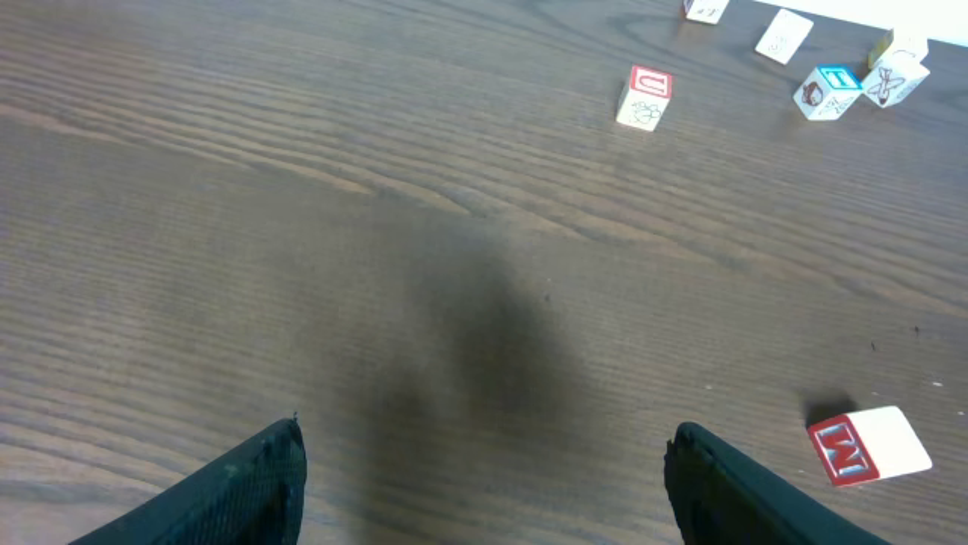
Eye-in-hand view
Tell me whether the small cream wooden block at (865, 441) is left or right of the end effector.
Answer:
right
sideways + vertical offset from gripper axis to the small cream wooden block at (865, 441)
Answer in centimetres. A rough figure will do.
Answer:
right: 18 cm; down: 10 cm
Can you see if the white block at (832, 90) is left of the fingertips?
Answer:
no
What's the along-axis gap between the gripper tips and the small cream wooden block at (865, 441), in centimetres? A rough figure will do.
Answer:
approximately 10 cm
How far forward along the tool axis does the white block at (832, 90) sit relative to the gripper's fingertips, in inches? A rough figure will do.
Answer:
approximately 13 in
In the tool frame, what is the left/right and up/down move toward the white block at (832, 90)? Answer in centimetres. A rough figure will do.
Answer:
right: 27 cm; up: 3 cm
